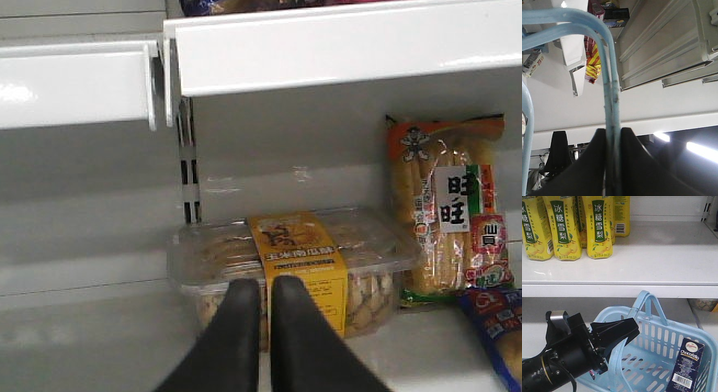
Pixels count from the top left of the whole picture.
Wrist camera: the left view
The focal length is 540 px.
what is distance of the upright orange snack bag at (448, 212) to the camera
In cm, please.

Depth: 57.5 cm.

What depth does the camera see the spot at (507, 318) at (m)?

Somewhere near 0.495 m.

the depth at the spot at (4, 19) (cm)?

53.6 cm from the camera.

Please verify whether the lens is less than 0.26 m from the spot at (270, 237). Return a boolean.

False

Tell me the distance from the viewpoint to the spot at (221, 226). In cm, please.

I'd estimate 59.0 cm.

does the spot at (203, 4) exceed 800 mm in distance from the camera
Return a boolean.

False

